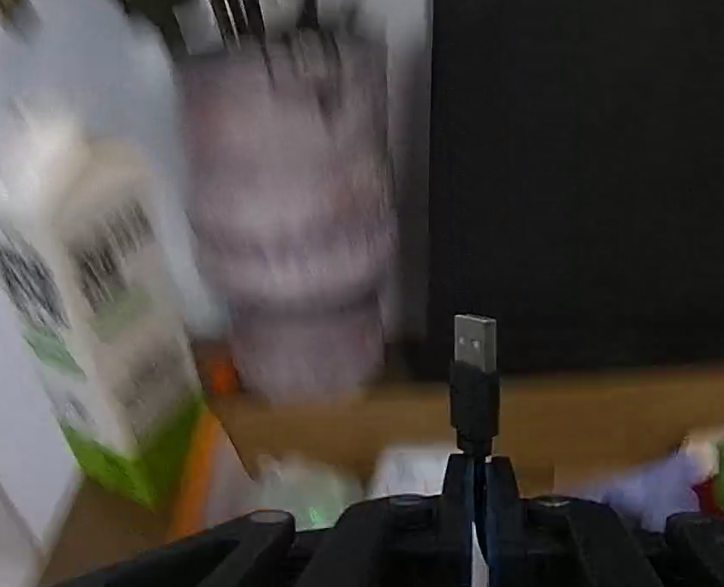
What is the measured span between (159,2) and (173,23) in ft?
0.059

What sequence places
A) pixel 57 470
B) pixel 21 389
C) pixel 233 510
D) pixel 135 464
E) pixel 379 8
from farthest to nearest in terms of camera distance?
pixel 57 470 > pixel 21 389 > pixel 379 8 > pixel 135 464 > pixel 233 510

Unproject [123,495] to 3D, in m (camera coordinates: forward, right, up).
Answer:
(0.367, -0.152, -0.122)

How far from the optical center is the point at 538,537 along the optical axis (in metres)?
0.094

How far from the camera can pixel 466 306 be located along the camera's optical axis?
1.232 ft

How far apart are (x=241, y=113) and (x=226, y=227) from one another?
0.067 m

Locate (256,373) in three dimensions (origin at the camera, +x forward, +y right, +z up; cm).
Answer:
(43.0, -7.3, -5.3)

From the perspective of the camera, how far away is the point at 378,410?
333mm

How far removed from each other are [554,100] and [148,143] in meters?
0.300

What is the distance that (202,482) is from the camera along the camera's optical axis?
0.292 metres

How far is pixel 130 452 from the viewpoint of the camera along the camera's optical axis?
13.47 inches

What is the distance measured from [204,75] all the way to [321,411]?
0.184m

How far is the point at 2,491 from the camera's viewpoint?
73.9 centimetres

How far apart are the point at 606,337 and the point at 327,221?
0.603 ft

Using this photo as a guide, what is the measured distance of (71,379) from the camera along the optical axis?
324mm

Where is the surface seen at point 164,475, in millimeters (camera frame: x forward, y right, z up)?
(368, -124, -108)

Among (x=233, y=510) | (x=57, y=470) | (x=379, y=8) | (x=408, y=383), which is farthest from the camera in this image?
(x=57, y=470)

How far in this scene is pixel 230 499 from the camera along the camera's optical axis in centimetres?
31.3

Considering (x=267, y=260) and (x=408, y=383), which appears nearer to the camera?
(x=267, y=260)

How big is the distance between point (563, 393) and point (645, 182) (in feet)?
0.412

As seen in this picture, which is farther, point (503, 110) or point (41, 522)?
point (41, 522)

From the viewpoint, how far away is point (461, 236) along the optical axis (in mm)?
353

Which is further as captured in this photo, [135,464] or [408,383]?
[408,383]
